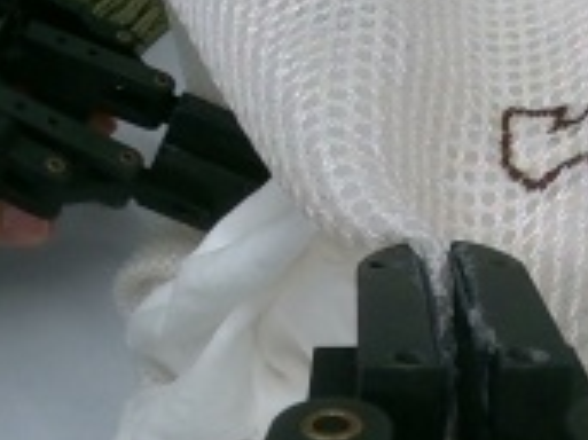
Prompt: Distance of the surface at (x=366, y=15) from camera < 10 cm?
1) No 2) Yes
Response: 1) No

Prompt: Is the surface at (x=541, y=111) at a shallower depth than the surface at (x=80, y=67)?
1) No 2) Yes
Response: 2) Yes

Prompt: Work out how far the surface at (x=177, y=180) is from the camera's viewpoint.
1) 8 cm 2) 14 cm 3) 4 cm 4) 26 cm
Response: 4) 26 cm

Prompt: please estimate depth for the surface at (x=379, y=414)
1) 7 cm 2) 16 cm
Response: 1) 7 cm

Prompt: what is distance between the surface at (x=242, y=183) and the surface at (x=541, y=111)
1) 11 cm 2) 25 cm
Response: 1) 11 cm

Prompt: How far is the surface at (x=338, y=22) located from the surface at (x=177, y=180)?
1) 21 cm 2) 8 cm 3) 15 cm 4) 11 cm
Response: 4) 11 cm

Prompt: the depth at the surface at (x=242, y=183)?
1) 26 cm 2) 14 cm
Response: 1) 26 cm

